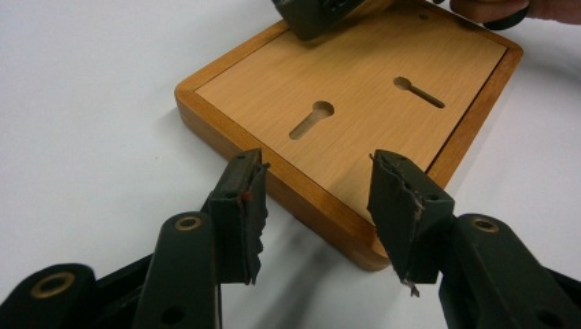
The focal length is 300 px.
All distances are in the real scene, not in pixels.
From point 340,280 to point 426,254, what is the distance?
55 millimetres

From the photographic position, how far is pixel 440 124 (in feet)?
0.450

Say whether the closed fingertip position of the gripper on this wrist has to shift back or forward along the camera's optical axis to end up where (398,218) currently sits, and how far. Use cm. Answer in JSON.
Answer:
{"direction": "back", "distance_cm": 3.7}

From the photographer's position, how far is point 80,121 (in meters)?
0.147

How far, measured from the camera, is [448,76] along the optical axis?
15.6cm

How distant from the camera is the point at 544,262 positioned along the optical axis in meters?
0.128

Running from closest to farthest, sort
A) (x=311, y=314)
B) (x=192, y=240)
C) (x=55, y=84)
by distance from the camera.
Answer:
1. (x=192, y=240)
2. (x=311, y=314)
3. (x=55, y=84)

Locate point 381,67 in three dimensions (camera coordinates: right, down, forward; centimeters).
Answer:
(4.9, -5.0, 15.5)

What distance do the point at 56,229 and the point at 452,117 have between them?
17.9cm

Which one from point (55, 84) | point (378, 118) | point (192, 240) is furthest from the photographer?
point (55, 84)

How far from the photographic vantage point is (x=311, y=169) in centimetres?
11.8

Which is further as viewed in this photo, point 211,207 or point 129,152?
point 129,152

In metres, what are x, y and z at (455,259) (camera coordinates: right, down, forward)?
(0.036, 0.021, 0.063)

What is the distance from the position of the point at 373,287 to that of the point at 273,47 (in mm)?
124

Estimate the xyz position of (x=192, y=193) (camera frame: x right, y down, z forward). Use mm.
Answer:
(-43, 13, 131)

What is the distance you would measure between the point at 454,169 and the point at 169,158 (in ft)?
0.418

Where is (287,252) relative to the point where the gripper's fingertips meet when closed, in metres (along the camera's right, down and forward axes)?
(-0.012, 0.030, 0.008)

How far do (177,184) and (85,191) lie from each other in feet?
0.126

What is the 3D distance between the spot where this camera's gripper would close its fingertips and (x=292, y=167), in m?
0.012

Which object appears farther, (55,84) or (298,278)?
(55,84)

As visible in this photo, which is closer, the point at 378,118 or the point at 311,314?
the point at 311,314

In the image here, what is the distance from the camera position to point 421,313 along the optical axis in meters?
0.112

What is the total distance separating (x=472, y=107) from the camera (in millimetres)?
146

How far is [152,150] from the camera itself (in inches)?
5.57

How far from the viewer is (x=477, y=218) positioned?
65mm

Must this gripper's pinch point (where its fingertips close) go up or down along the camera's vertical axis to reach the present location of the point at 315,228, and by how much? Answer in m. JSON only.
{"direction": "down", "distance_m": 0.020}

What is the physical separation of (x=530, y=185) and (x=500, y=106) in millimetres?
56
